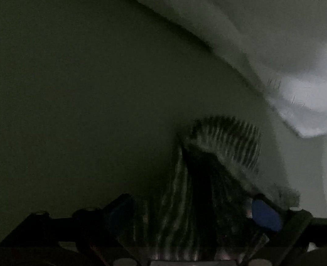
i need the depth for pixel (321, 96)
In mm, please.
Somewhere near 420 millimeters.
I'm trying to tell which is farther from the camera, pixel (244, 39) or the grey-green sheet at (55, 89).
Pixel (244, 39) is deeper.
Of pixel (26, 132) and pixel (49, 72), which has the smaller depth?
Should be pixel (26, 132).
